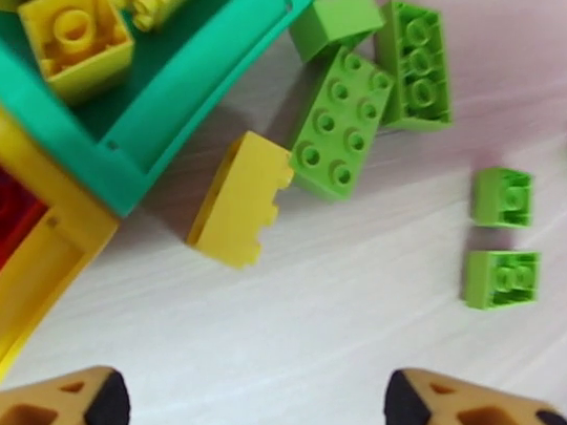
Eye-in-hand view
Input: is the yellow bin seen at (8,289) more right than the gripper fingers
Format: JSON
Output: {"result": false}
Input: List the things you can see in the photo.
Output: Green and yellow toy bricks, green and yellow bins, gripper fingers, a white surface
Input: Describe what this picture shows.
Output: Loose green and yellow toy bricks lie on a pale surface beside a green bin and a yellow bin, with two gripper fingertips at the bottom edge.
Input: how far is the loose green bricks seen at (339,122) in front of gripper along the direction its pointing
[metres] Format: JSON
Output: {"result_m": 0.119}
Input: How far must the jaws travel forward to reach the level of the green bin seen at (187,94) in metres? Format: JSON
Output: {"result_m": 0.089}
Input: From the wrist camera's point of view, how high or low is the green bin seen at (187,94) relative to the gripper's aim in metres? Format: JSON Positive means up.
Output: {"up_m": 0.039}
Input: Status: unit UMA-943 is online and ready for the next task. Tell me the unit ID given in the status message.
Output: UMA-943
